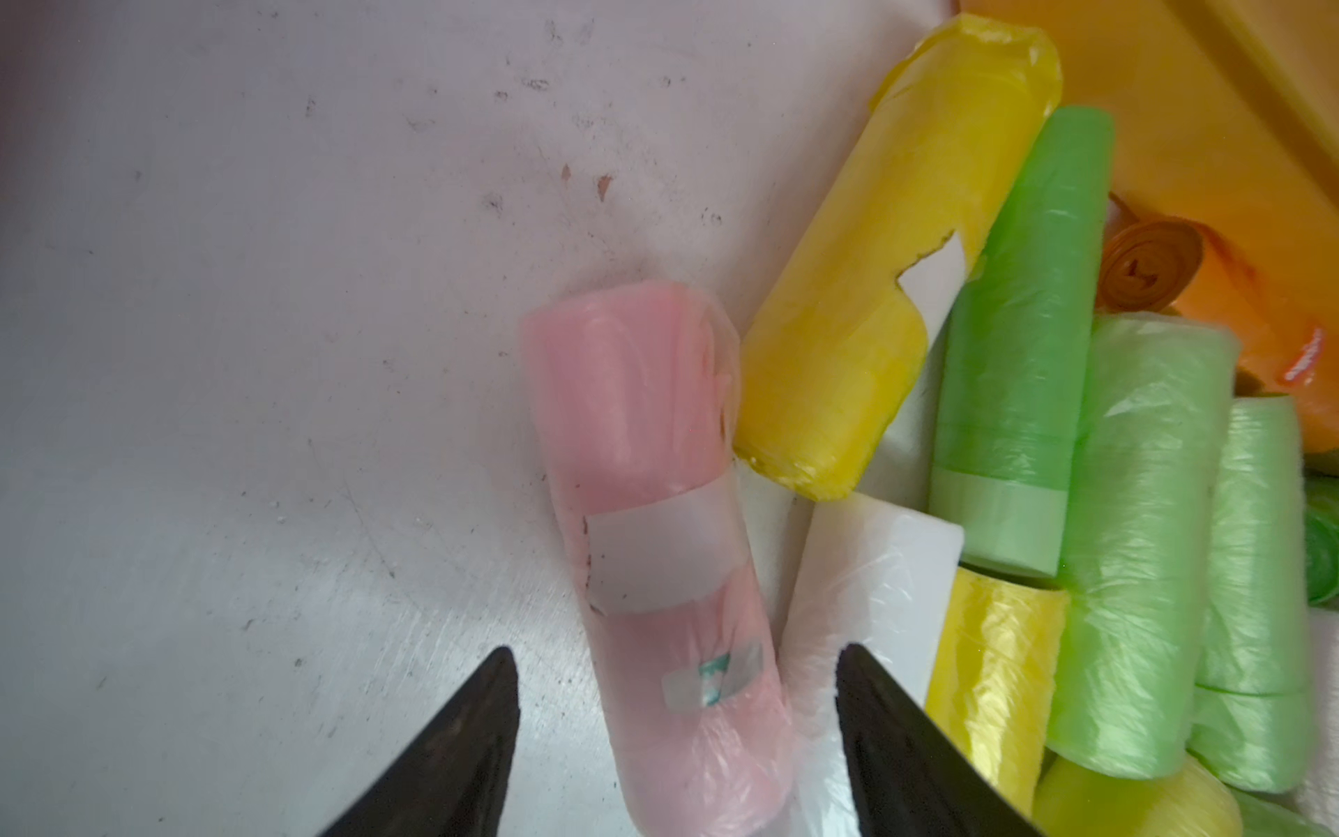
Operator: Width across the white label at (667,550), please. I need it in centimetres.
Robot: 2.4
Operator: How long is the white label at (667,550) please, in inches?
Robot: 1.6
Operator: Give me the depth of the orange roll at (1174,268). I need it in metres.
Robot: 0.175
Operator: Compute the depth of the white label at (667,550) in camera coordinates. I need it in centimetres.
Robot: 11.0
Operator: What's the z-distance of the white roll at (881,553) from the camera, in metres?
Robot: 0.139
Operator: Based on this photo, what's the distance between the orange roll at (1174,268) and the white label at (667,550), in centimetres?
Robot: 21.5
